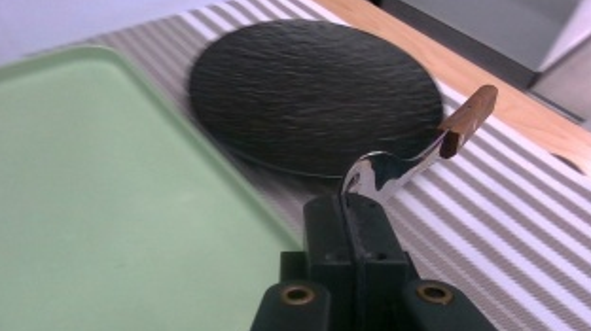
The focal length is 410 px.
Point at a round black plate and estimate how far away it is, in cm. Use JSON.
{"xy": [315, 91], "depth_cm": 33.9}
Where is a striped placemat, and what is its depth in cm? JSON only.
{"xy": [506, 233], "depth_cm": 28.0}
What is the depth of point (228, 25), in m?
0.41
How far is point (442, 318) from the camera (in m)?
0.07
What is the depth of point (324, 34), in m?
0.39
